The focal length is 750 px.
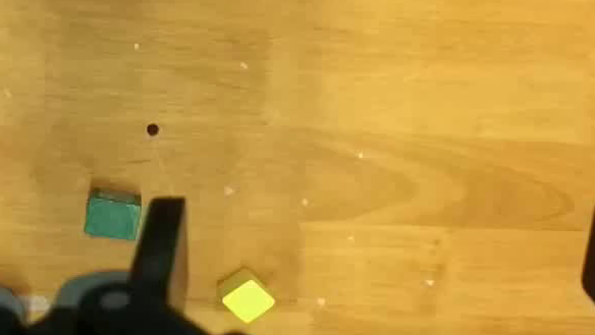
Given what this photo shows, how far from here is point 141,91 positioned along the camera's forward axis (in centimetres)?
55.0

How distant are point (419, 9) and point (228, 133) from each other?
6.92 inches

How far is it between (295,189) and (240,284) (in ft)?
0.277

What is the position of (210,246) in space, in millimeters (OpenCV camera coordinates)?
(-68, 62, 576)

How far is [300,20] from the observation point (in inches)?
22.30

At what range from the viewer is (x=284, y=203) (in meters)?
0.582

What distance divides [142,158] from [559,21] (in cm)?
34.6

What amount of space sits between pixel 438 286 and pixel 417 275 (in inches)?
0.82

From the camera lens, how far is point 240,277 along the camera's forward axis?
0.577 meters

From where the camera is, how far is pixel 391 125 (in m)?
0.589

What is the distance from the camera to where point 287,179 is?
0.580 meters

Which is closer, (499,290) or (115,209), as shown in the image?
(115,209)

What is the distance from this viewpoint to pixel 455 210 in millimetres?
609

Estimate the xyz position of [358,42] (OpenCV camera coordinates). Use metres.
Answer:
(0.046, -0.096, 0.577)

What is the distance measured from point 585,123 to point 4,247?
46.7cm

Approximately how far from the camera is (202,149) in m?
0.564

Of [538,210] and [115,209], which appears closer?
[115,209]

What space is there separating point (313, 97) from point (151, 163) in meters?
0.133

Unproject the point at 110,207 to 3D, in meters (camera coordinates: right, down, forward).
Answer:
(-0.138, 0.029, 0.543)

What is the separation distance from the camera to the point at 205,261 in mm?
577
